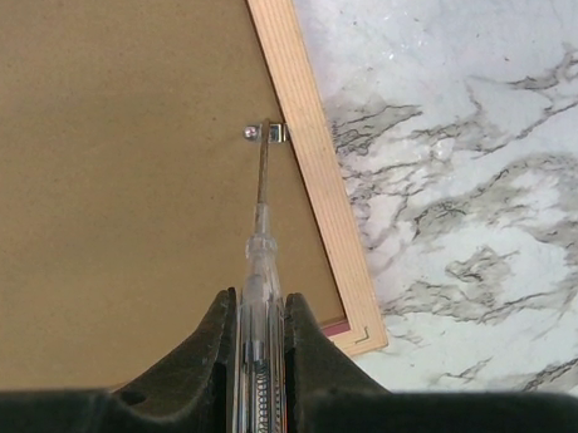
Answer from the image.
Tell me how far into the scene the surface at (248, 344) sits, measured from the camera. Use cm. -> 11.4 cm.
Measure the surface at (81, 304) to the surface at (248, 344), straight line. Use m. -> I'd say 0.140 m.
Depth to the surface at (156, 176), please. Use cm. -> Roughly 20.9 cm.
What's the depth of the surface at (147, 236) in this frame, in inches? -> Approximately 8.5 in.
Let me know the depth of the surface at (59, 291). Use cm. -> Estimated at 22.1 cm.
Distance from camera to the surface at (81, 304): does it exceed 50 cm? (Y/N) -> N
